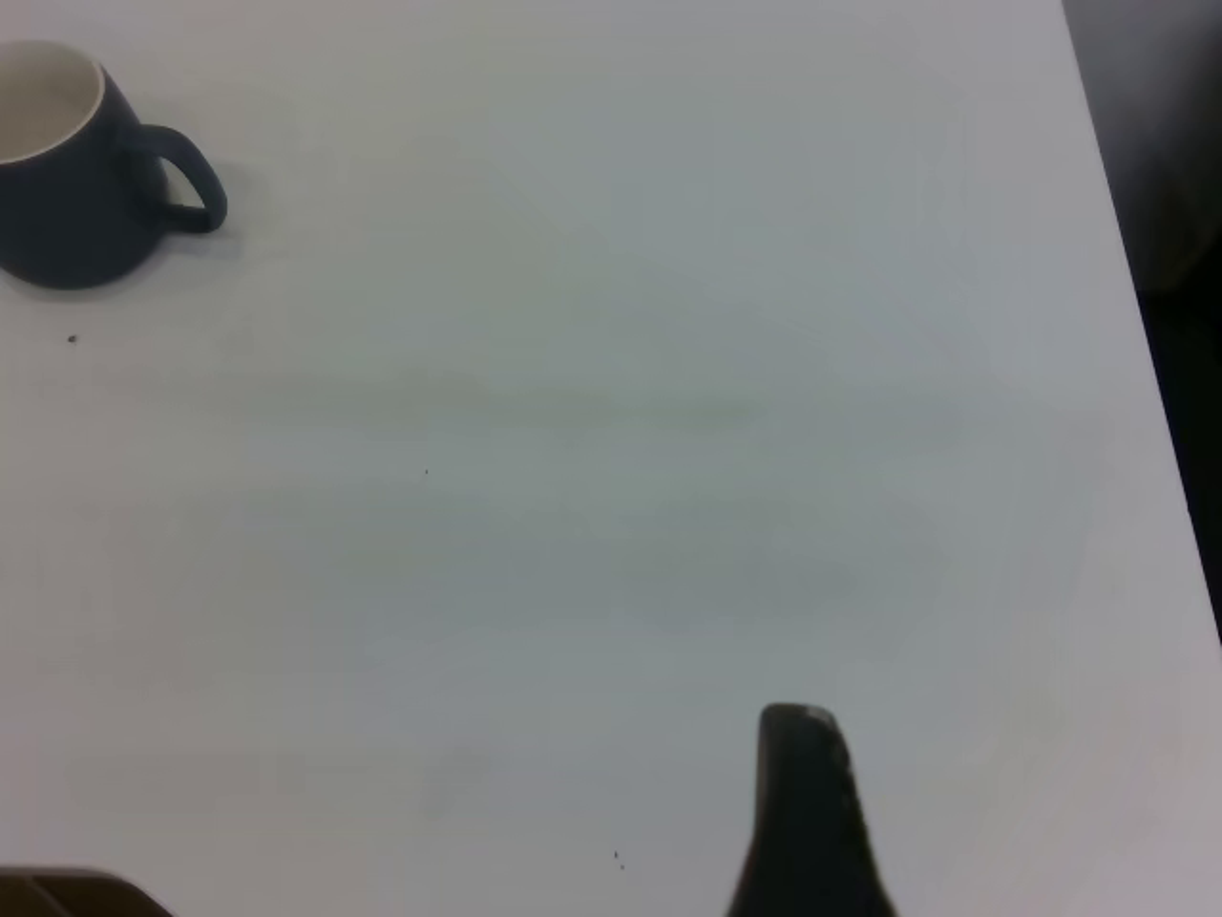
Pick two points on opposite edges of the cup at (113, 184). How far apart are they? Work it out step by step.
Actual size ~ 9.7 cm
Endpoints: (113, 81), (113, 281)
Size in the image = 281 - 81 = 200 px
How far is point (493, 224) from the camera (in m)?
0.583
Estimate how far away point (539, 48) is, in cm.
63.8
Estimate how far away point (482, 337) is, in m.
0.552
